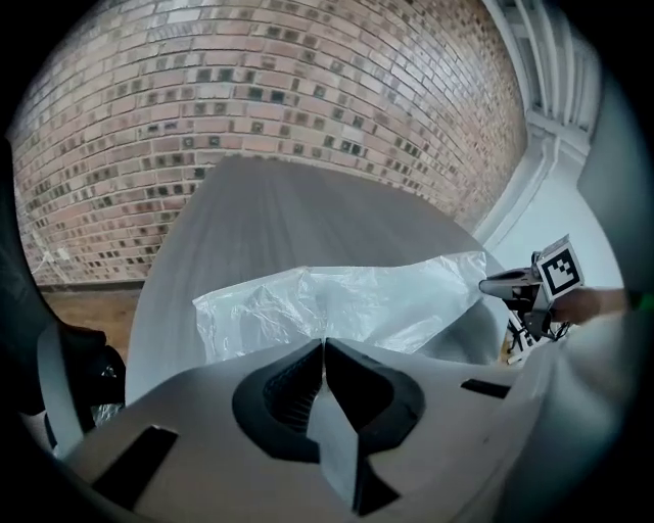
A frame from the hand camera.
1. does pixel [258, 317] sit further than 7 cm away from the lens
Yes
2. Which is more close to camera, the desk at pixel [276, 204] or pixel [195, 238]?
Pixel [195, 238]
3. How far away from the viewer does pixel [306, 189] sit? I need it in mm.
Approx. 356 mm
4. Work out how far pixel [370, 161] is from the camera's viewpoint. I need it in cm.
Approx. 67 cm
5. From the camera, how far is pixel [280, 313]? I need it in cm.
Approx. 13 cm
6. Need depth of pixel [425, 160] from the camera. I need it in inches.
Approx. 30 in
